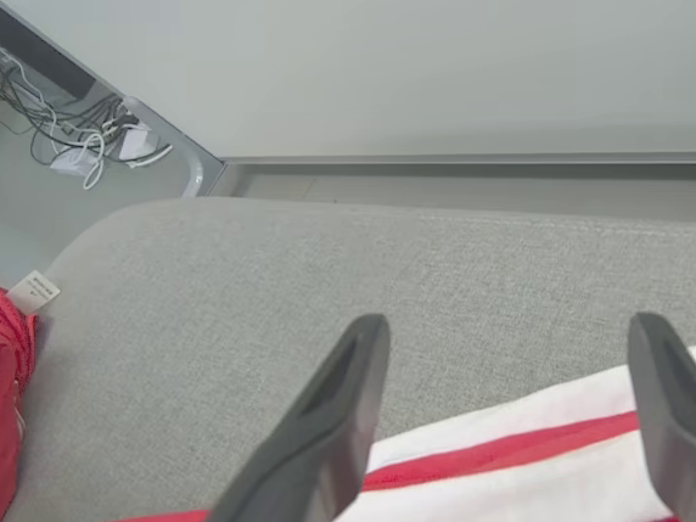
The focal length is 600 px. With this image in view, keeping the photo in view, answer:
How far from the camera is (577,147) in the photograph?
62.3 centimetres

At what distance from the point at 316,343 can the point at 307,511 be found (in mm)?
243

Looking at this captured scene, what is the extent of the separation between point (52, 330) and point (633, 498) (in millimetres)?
461

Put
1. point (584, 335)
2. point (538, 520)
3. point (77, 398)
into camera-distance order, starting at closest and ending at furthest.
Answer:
point (538, 520) → point (584, 335) → point (77, 398)

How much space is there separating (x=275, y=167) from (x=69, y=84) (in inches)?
45.73

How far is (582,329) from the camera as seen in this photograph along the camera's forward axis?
22.6 centimetres

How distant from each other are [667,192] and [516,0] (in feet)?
0.793

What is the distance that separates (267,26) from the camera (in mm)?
722

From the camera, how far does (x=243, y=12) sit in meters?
0.719

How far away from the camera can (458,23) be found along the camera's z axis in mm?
557

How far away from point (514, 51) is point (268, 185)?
0.585 m

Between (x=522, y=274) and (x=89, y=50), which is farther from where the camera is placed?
(x=89, y=50)

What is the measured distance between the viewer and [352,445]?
3.33 inches

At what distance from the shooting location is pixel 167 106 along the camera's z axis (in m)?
1.056

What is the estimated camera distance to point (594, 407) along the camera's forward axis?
19.3 cm

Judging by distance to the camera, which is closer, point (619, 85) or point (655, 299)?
point (655, 299)

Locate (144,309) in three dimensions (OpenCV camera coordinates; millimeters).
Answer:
(-132, 33, 445)

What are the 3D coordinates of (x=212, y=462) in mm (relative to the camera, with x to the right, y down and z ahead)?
(-63, 98, 310)

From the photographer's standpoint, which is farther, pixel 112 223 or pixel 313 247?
pixel 112 223

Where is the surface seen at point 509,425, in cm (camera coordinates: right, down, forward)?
(5.7, 6.0, 20.8)

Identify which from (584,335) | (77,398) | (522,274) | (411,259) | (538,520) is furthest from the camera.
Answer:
(77,398)

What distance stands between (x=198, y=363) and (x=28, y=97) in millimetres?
1895

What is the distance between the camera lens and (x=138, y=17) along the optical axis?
846mm
